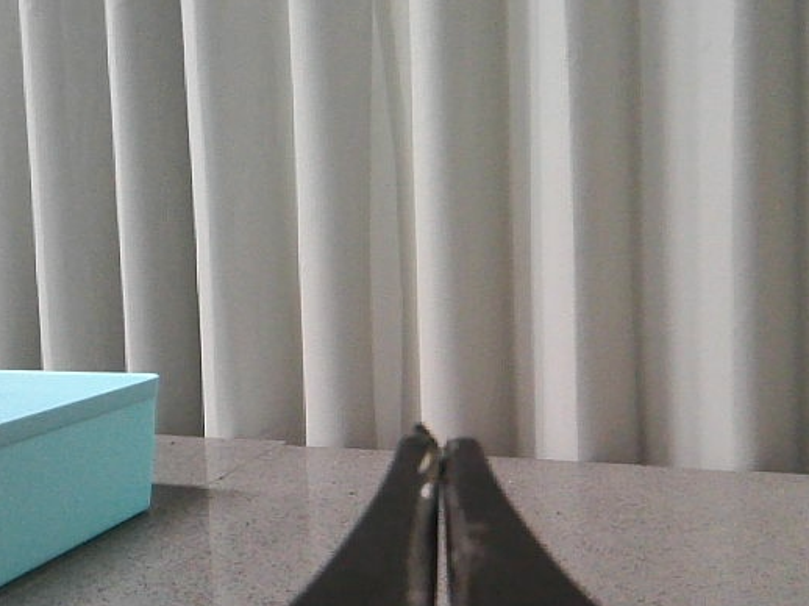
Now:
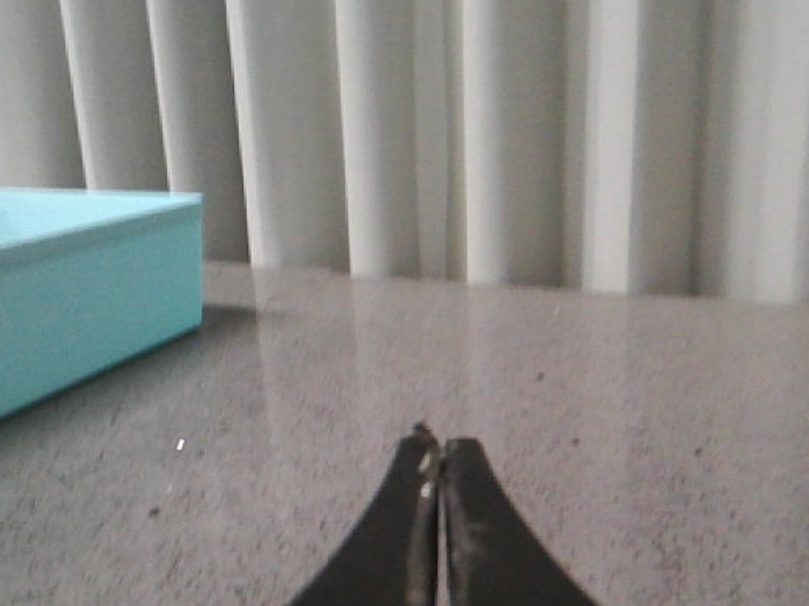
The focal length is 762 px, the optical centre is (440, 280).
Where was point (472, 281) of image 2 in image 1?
hidden
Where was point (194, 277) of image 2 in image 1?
[145, 458]
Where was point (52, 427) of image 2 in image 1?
out of view
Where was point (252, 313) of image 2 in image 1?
[203, 492]
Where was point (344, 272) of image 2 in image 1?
[299, 446]
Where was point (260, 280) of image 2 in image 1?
[213, 455]
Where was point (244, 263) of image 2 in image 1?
[198, 437]
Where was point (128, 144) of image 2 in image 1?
[87, 320]
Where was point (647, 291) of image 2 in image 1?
[598, 460]
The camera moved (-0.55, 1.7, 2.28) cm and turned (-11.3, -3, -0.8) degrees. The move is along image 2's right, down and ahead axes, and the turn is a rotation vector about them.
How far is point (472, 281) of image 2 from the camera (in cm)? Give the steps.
Match in image 1: hidden, so can't triangulate
Estimated depth ≈ 72.0 cm
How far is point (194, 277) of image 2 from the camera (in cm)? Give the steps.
Match in image 1: (145, 458)
Lens distortion: small
Corrected for the turn = (145, 458) rotated by (11.3, 3, 0.8) degrees = (195, 299)
Disparity in y = 299 - 277 = 22 px
Pixels from centre = 299 - 280 = 19 px
Depth = (focal length * move down - pixels from centre * move ahead) / disparity = (762 * 1.7 - 19 * 2.28) / 22 = (1295.4 - 43.32) / 22 = 1252.08 / 22 = 56.9 cm
